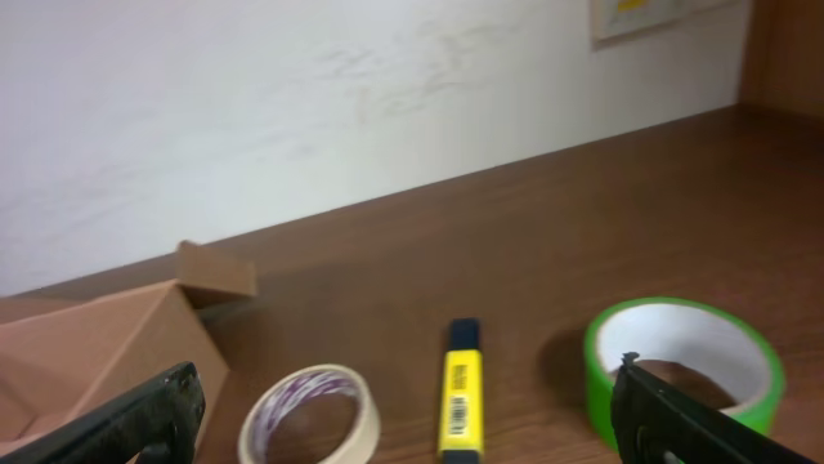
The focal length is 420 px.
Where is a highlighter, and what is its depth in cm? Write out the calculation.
Position in the image: (461, 404)
Opposite edges: (443, 391), (482, 391)
Size in the image = 482 - 443 = 39 px
Physical size ≈ 2.5 cm
Distance from the camera = focal length * physical size / size in the image = 420 * 2.5 / 39 = 26.9 cm
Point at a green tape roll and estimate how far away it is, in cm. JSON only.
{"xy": [674, 329], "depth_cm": 25.7}
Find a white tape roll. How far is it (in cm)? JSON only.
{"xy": [325, 379], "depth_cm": 31.4}
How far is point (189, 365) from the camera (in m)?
0.091
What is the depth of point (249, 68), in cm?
53.3
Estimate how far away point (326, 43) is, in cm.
52.9
